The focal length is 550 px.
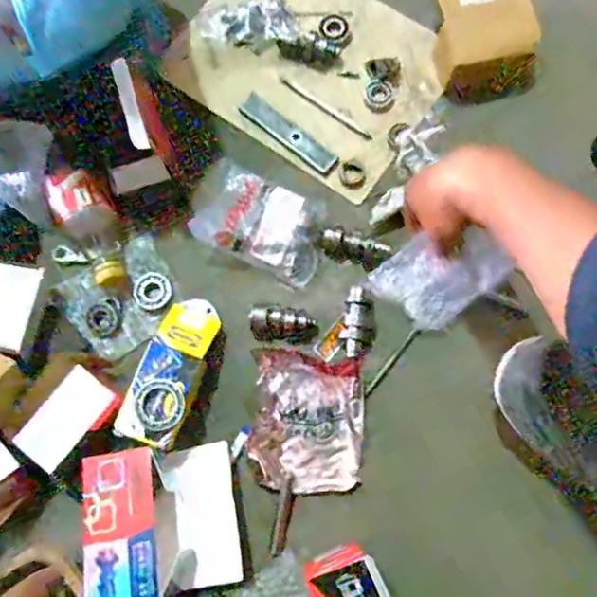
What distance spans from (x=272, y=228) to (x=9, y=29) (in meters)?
0.292

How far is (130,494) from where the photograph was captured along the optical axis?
0.479 m

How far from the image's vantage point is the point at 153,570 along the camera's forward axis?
0.461 meters

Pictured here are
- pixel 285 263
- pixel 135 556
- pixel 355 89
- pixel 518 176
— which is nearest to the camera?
pixel 518 176

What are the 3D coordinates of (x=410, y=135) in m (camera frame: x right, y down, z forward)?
(0.118, -0.171, 0.571)

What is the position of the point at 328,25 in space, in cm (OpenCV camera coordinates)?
(3.5, -32.0, 63.8)

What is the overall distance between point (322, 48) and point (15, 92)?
0.327 m

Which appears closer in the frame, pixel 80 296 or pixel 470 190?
pixel 470 190

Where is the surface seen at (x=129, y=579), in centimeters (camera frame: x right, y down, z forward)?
(-14.2, 23.6, 45.8)

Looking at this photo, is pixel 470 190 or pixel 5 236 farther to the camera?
pixel 5 236

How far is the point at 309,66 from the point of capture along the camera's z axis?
0.636 m

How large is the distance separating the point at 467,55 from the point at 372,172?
166 mm

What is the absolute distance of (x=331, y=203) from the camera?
603mm

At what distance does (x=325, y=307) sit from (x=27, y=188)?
13.37 inches

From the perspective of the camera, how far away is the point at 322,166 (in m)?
0.606

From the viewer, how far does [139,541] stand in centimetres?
46.7

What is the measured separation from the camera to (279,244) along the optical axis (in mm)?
561

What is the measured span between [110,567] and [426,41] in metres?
0.629

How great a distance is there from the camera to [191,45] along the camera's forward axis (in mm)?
631

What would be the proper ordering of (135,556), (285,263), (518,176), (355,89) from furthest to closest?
(355,89), (285,263), (135,556), (518,176)

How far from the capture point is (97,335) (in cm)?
57.2

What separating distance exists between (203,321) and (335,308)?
0.465ft

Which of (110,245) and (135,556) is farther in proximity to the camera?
(110,245)
